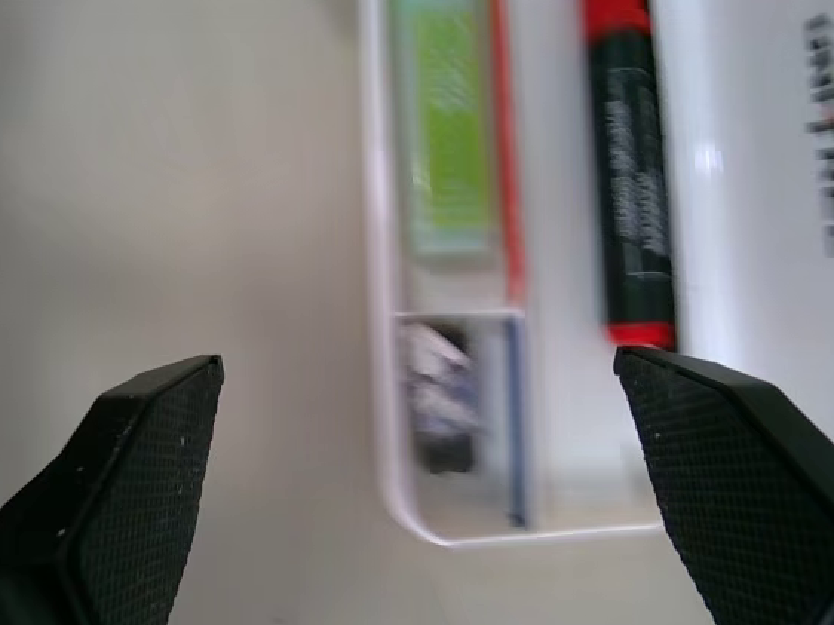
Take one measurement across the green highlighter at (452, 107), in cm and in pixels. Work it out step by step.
Physical size ≈ 2.3 cm
Edges: (399, 111), (484, 106)
Size in pixels = sqrt((484 - 399)^2 + (111 - 106)^2) = 85 px
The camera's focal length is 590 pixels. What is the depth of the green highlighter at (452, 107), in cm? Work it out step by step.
Distance = focal length * physical size / size in pixels = 590 * 2.3 / 85 = 16.0 cm
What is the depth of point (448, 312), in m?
0.161
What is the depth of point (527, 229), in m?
0.167
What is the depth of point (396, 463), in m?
0.155
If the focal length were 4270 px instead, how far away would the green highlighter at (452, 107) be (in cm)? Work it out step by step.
Distance = focal length * physical size / size in pixels = 4270 * 2.3 / 85 = 115.5 cm
